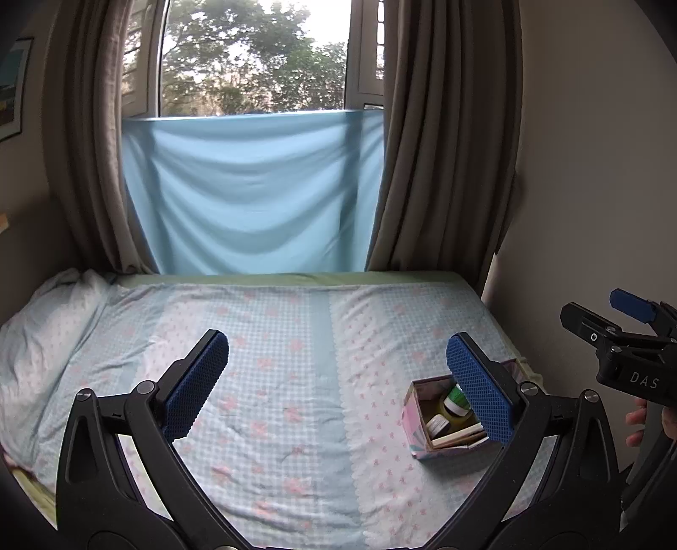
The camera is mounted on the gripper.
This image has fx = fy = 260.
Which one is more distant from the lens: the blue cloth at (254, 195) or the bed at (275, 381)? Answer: The blue cloth, it's more distant.
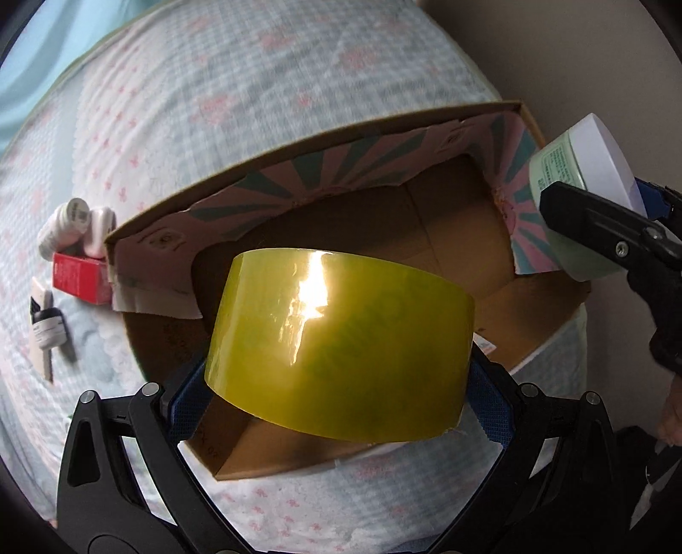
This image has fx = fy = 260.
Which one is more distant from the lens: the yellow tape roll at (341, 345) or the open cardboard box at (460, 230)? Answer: The open cardboard box, it's more distant.
